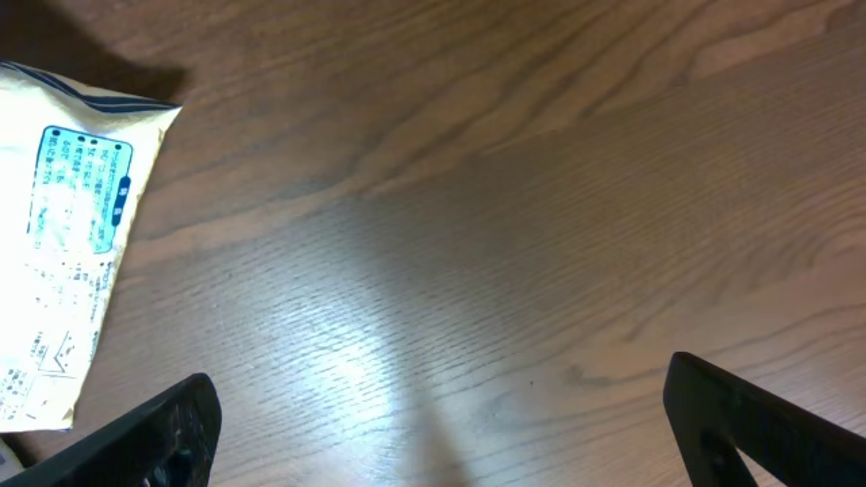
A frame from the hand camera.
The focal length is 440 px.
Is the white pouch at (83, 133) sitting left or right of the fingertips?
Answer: Left
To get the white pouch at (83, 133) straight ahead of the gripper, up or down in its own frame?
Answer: Up
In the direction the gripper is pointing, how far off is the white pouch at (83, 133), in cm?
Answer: 12.5 cm
